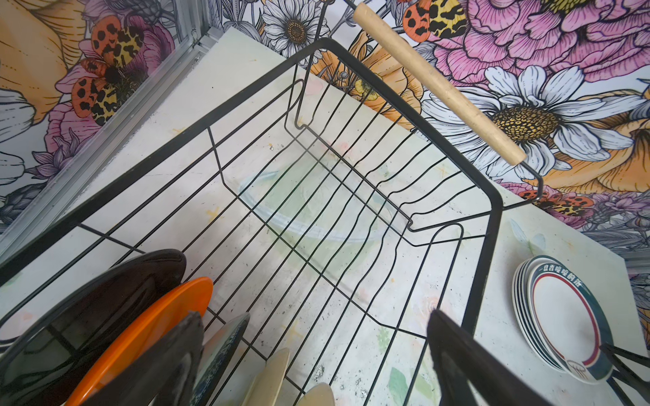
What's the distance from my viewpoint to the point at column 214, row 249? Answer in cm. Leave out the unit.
30.8
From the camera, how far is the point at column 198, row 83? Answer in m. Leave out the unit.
0.390
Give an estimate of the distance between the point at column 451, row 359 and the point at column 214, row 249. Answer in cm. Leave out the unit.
29.2
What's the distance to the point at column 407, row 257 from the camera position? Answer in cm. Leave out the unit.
39.6
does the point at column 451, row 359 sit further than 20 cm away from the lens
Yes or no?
No.
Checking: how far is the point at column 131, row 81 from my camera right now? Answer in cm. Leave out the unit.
38.3
